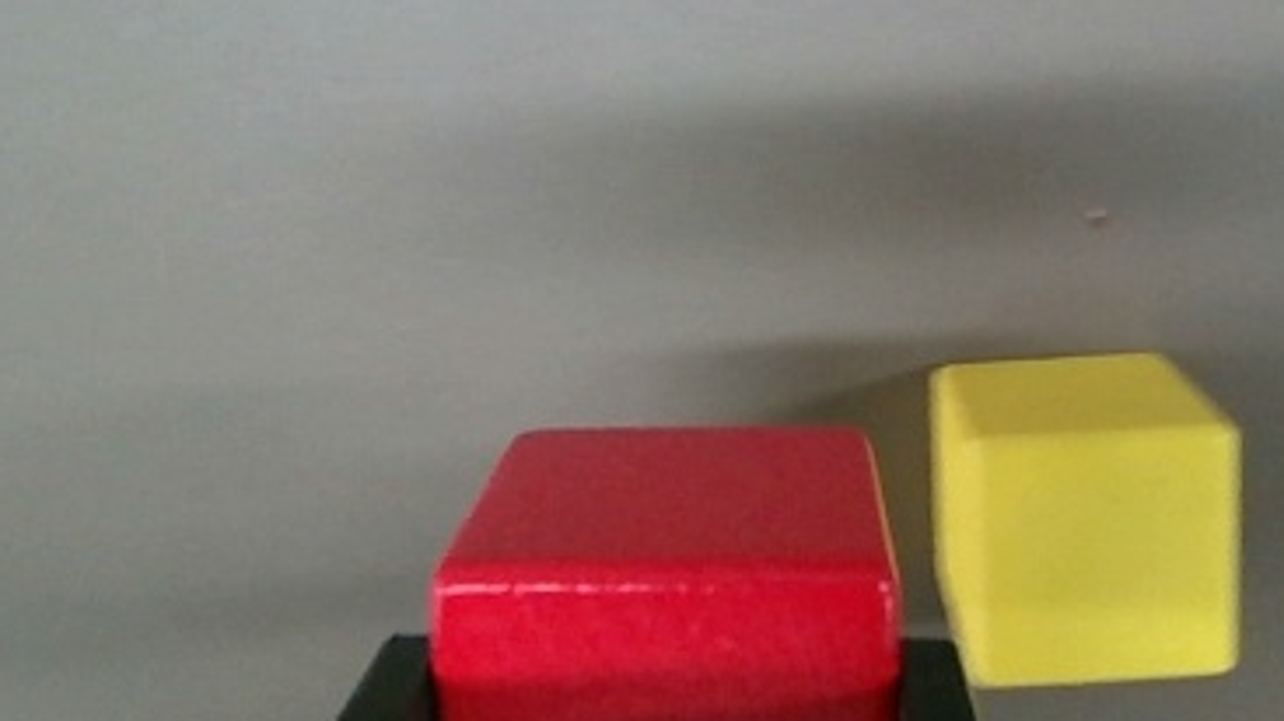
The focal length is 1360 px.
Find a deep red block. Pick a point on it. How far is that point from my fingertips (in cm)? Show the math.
Where the fingertips would meet: pixel (667, 710), depth ≈ 16.4 cm
Deep red block: pixel (666, 687), depth ≈ 14.4 cm
Forward = object depth - fingertip depth = 14.4 - 16.4 = -2.0 cm
Right of the fingertips ≈ 0.1 cm
Down from the fingertips ≈ -1.0 cm
Total distance = sqrt(forward^2 + right^2 + down^2) = sqrt((-2.0)^2 + 0.1^2 + (-1.0)^2) = 2.2 cm
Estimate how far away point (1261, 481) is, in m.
0.300
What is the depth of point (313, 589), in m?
0.302
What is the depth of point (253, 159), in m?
0.285
